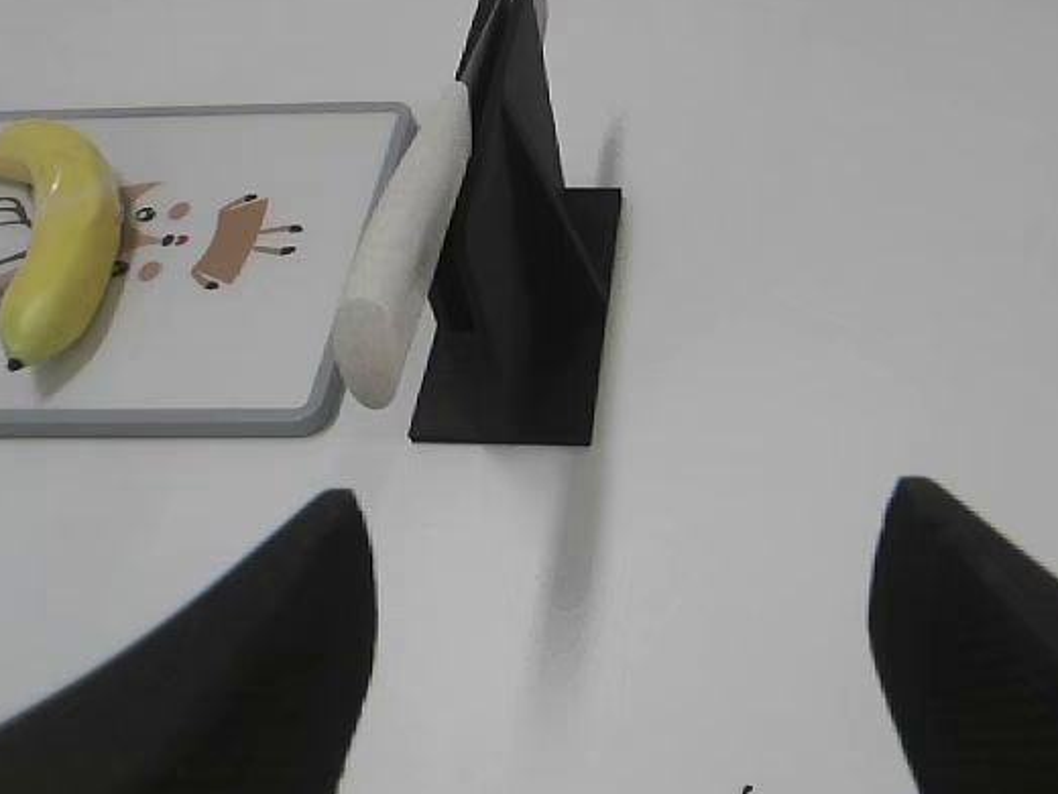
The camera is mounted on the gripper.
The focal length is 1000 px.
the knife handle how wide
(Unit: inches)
0.9 inches
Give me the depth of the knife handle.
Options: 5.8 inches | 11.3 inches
11.3 inches
